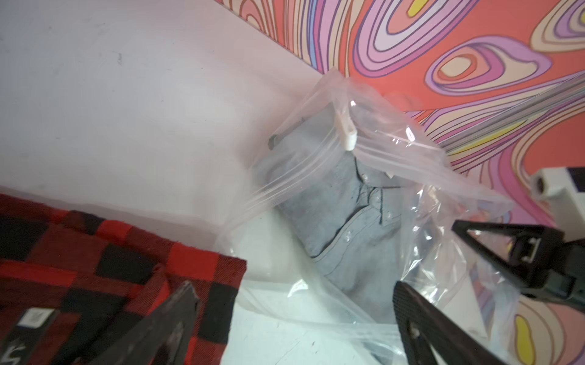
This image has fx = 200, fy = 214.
The forward distance from the fingertips along the approach axis to the folded grey shirt located at (354,240) is 0.130 meters.
Compared with the jaws, the folded grey shirt located at (354,240) is off to the right.
